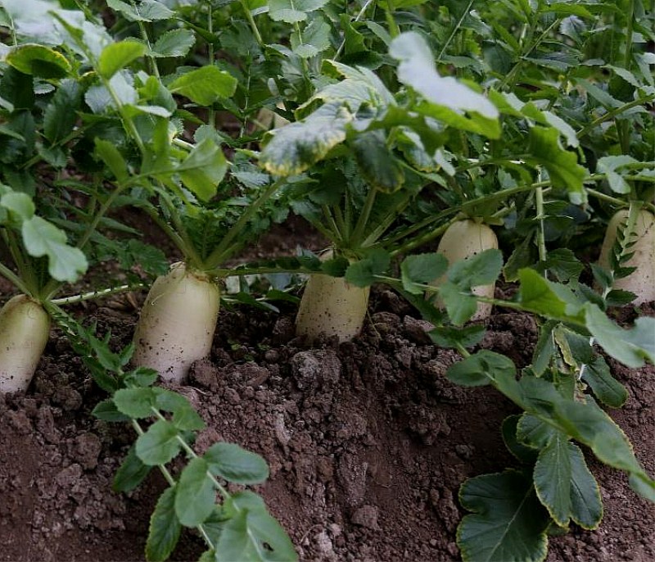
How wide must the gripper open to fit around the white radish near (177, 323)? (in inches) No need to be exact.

~3 in

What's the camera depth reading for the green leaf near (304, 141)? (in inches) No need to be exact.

~35 in

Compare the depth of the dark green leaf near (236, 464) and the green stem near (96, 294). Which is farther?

the green stem

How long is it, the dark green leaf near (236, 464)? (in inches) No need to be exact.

~2 in

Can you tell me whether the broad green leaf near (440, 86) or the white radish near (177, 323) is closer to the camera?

the broad green leaf

